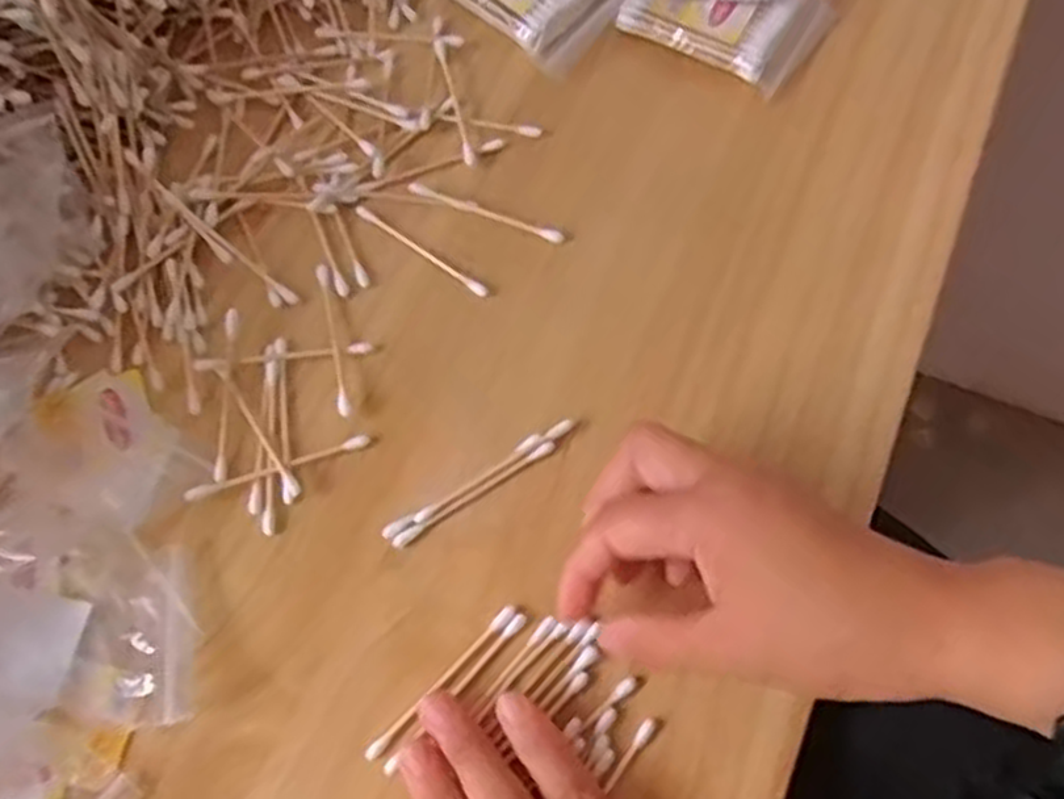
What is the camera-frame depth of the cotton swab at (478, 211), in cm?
41.8
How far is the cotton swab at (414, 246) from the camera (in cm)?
41.2
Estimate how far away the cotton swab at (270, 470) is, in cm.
37.1
